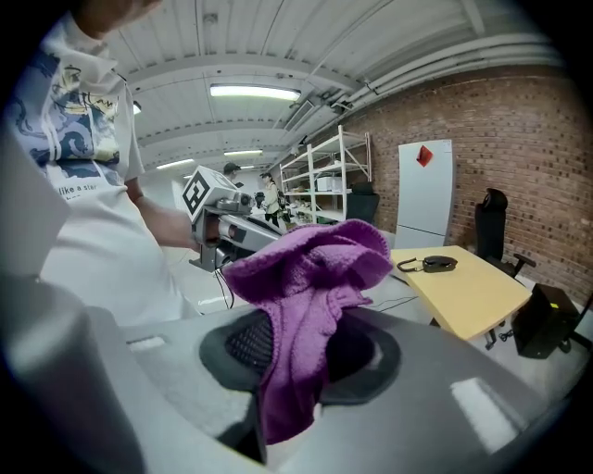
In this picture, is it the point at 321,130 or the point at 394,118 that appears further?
the point at 321,130

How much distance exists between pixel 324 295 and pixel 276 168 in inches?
250.87

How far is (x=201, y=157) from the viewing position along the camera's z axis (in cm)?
416.5

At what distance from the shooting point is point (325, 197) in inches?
131.80

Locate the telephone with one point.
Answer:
(437, 263)

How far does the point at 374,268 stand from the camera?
94 mm

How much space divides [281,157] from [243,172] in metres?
1.790

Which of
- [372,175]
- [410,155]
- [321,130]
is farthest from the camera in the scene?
[321,130]

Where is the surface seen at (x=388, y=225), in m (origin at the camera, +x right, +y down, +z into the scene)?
(1.430, -0.142, 2.021)

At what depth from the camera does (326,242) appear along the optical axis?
0.097m

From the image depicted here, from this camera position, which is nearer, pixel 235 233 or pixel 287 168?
pixel 235 233

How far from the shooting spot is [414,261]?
580mm

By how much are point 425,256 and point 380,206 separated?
5.699ft

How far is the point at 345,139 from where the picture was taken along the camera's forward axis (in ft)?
6.139

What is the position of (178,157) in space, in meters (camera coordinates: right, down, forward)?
(-4.316, -2.735, 3.704)

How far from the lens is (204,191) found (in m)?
0.169

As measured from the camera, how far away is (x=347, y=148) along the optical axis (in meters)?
2.329

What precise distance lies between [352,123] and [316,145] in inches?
49.47

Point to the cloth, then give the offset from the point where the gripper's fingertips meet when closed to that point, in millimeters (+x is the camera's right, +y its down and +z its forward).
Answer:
(310, 277), offset (15, -24, -13)
